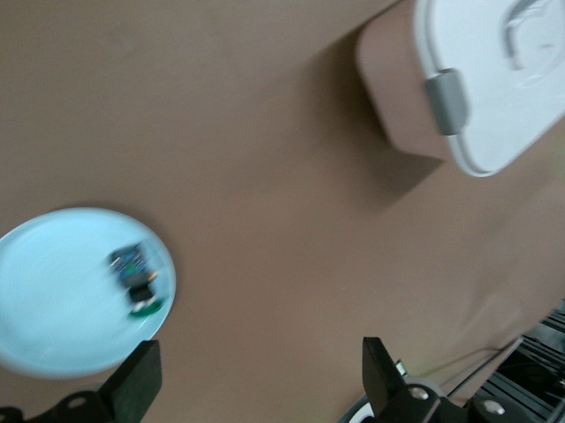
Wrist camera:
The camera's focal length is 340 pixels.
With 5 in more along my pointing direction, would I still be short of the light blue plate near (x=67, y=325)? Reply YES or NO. YES
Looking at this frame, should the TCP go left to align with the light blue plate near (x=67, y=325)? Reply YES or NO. YES
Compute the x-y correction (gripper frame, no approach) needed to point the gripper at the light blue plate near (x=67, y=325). 9.1 in left, then 3.1 in down
